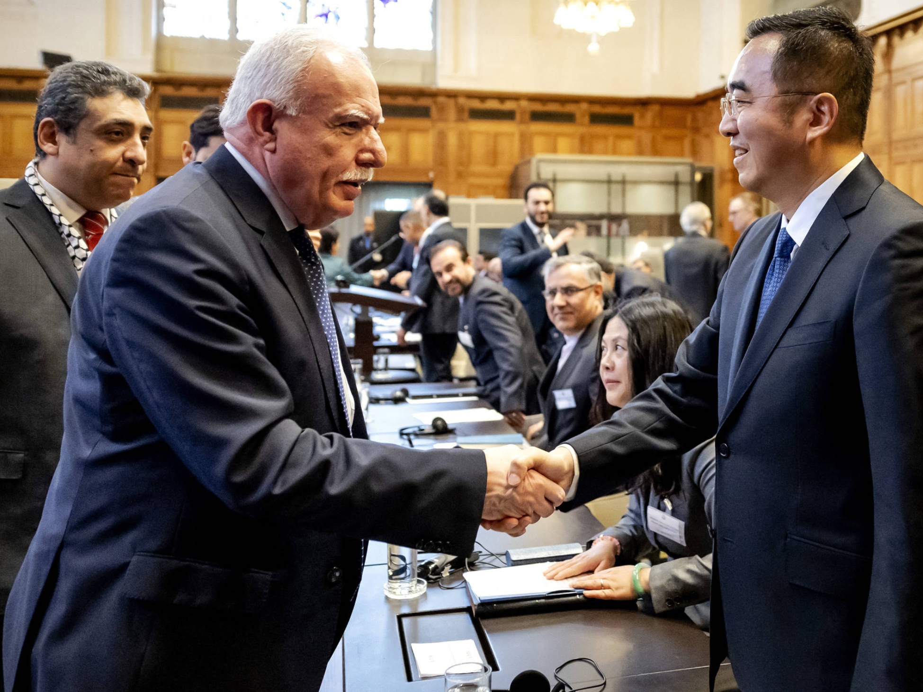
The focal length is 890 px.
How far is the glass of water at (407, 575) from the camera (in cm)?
211.3
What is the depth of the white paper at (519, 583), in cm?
205.1
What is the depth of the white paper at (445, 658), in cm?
175.7
